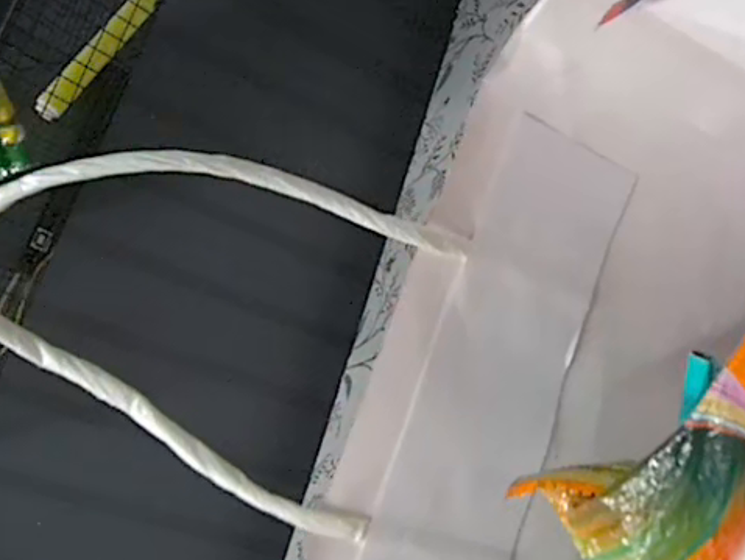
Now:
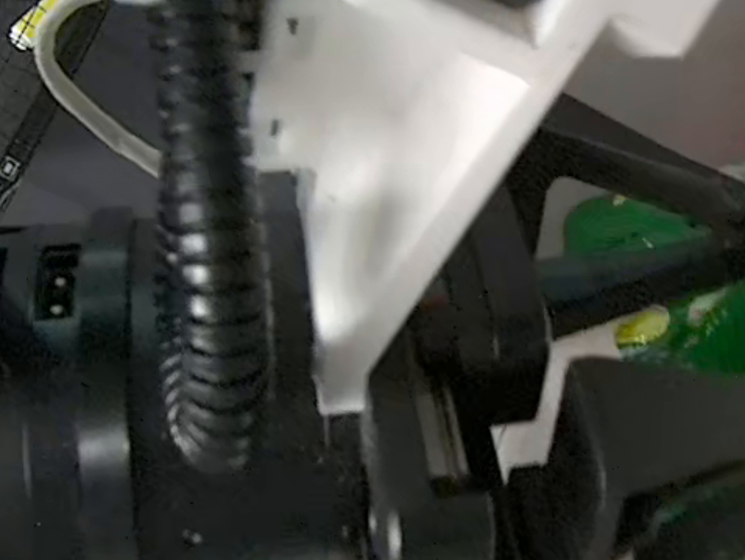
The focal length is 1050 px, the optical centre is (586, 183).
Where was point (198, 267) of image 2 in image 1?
moved
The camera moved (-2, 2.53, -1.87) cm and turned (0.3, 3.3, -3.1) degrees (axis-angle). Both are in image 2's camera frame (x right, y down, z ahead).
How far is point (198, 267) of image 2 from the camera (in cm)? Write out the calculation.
In image 1: it moved, so can't triangulate
Estimated depth ≈ 12.0 cm
